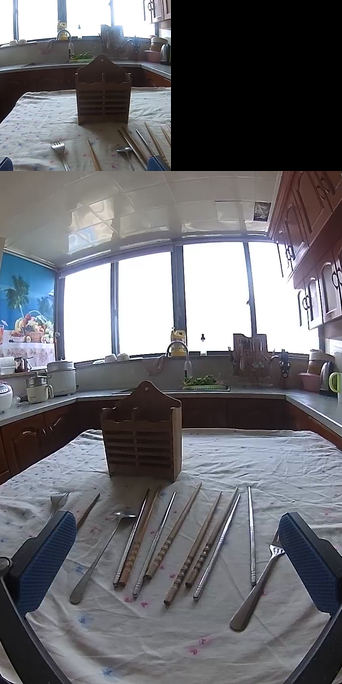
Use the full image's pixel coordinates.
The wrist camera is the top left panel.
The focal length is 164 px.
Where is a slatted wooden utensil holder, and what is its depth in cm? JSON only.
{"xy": [103, 98], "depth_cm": 42.4}
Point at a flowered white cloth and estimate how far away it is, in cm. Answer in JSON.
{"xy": [34, 121], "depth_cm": 47.2}
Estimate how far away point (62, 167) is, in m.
0.29
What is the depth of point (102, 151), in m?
0.33
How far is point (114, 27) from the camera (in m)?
1.65
